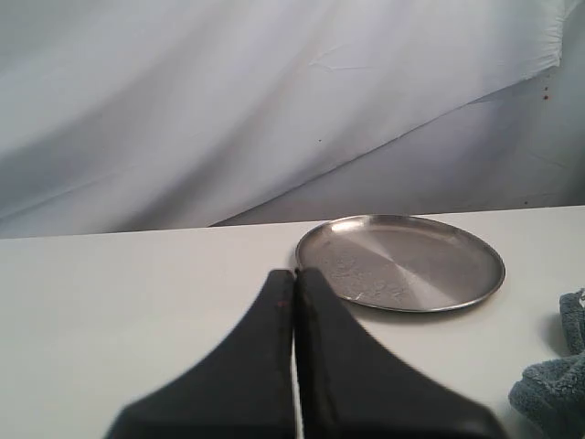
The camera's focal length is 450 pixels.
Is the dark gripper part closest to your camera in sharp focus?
No, it looks blurry.
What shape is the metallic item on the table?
It is round and shallow, with a raised rim.
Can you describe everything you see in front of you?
I see a white tabletop with a shiny, silvery-grey round tray or plate on it and some bunched grey fabric at the right edge. Behind the table hangs a white, slightly wrinkled sheet-like backdrop. A dark part of my gripper reaches up from the bottom of the view.
the depth at the spot at (x=148, y=299) (m)? Roughly is fine.
About 0.41 m
